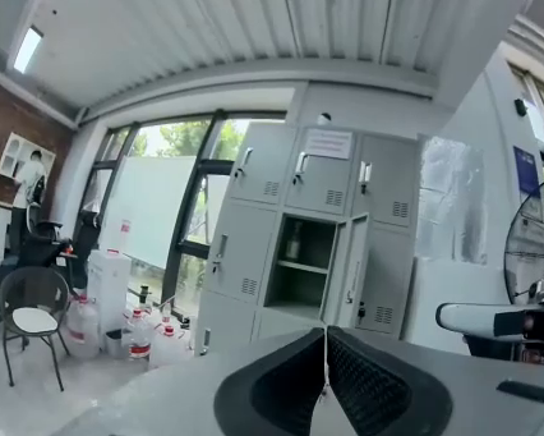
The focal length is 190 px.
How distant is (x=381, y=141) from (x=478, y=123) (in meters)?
1.30

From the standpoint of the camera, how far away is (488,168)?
867 millimetres

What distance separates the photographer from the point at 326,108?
1.40m

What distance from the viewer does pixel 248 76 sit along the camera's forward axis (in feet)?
5.45

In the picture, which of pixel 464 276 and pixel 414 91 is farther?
pixel 414 91

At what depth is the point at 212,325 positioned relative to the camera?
830mm

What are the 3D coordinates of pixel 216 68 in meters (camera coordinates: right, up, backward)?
(-0.637, 1.534, -1.784)

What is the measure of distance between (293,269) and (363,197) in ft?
2.06

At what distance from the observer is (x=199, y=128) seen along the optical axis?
2272 mm

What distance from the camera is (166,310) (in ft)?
5.01

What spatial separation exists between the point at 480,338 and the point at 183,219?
2.09 metres

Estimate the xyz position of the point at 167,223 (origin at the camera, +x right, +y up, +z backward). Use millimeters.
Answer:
(-1135, -43, -2072)

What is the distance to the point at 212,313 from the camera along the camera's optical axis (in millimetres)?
842

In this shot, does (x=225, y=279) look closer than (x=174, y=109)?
Yes

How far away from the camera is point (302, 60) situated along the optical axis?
1476mm

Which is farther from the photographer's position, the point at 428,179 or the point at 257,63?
the point at 257,63

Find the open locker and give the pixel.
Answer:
(302, 270)

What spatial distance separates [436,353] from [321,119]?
1.06m
